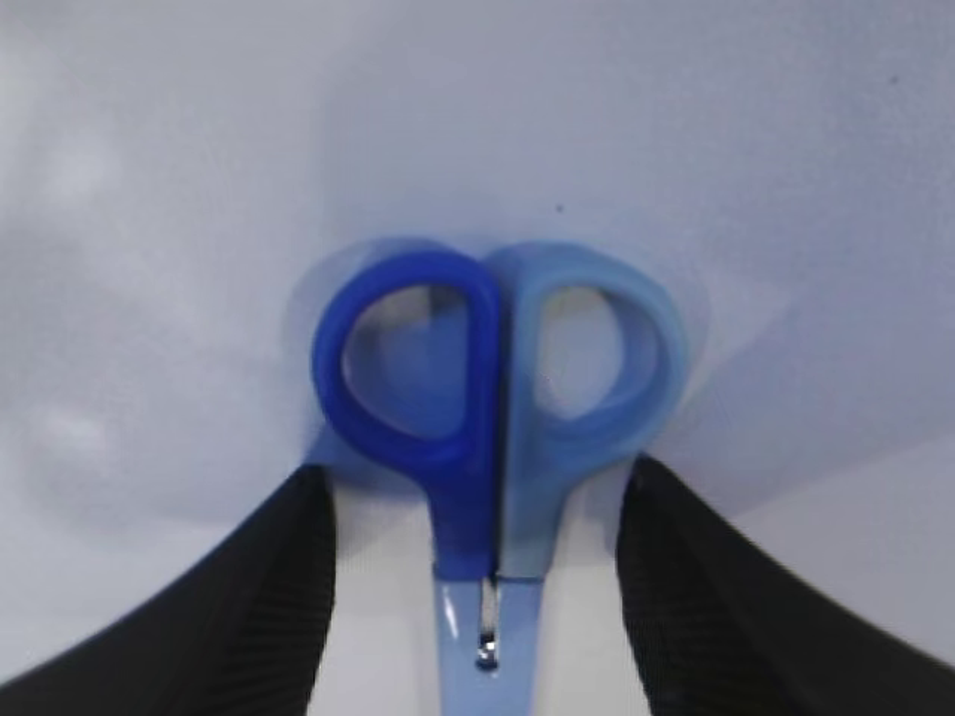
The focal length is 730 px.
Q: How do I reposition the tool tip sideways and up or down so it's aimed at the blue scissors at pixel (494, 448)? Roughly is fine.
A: Right: 0 centimeters / up: 1 centimeter
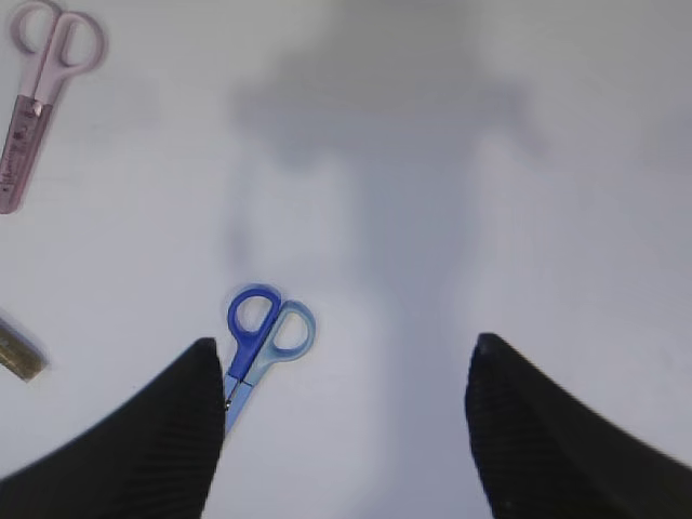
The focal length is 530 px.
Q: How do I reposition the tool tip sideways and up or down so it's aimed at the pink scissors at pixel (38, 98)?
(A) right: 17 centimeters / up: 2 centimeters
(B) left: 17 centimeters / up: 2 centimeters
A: B
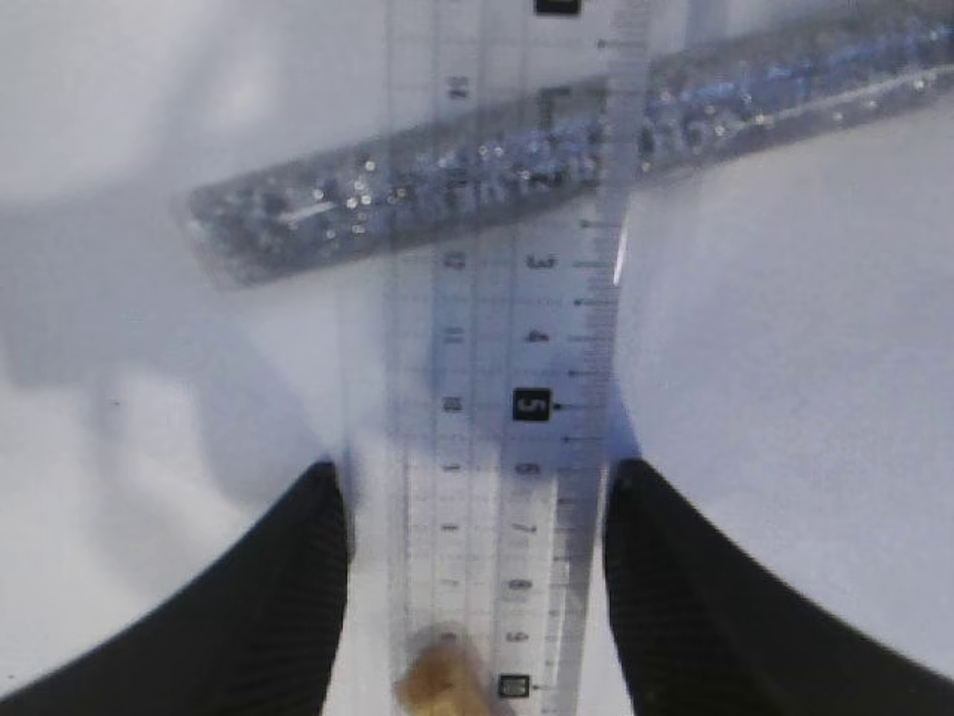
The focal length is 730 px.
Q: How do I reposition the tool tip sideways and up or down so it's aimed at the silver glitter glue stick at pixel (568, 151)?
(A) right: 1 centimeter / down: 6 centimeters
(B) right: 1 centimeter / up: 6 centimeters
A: B
